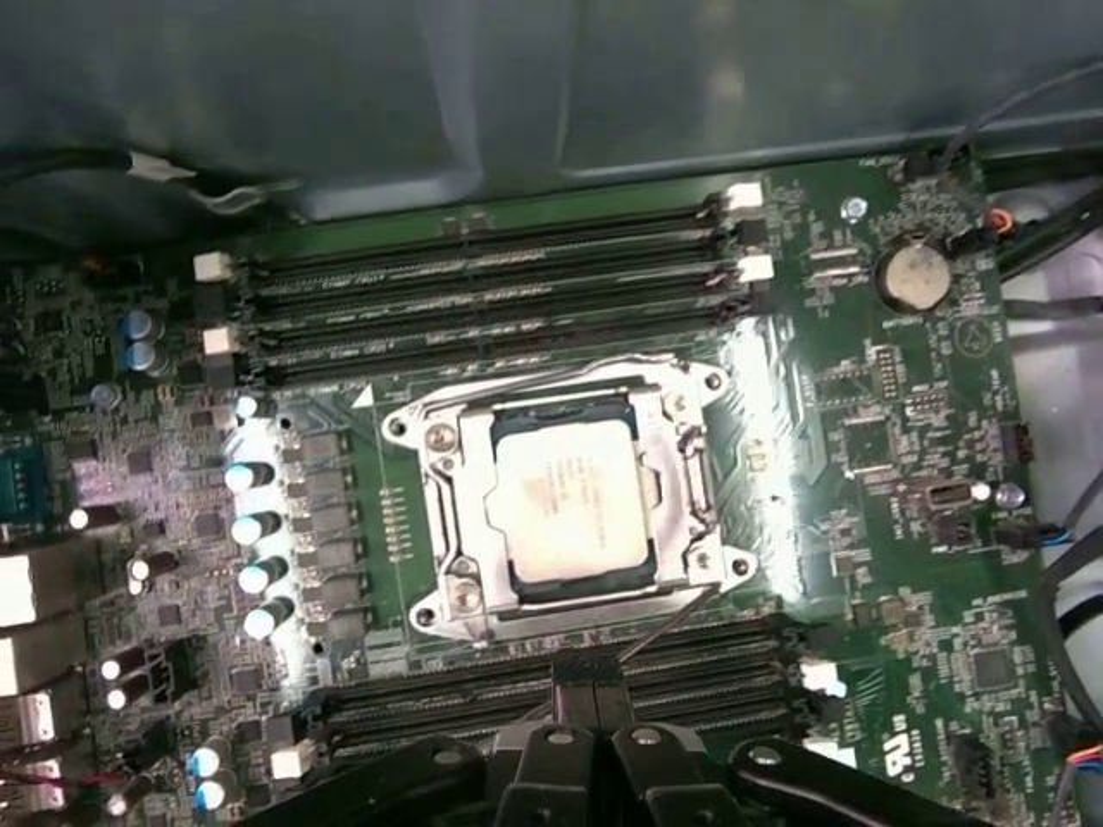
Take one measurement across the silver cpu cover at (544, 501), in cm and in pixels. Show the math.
Physical size ~ 8.1 cm
Opposite edges: (430, 519), (708, 477)
Size in pixels = sqrt((708 - 430)**2 + (519 - 477)**2) = 281 px
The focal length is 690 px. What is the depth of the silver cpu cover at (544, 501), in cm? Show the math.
Distance = focal length * physical size / size in pixels = 690 * 8.1 / 281 = 19.9 cm
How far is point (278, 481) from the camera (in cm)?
19.7
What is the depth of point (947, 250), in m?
0.21
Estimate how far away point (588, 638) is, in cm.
20.0
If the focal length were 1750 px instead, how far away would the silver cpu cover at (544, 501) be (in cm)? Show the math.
Distance = focal length * physical size / size in pixels = 1750 * 8.1 / 281 = 50.4 cm
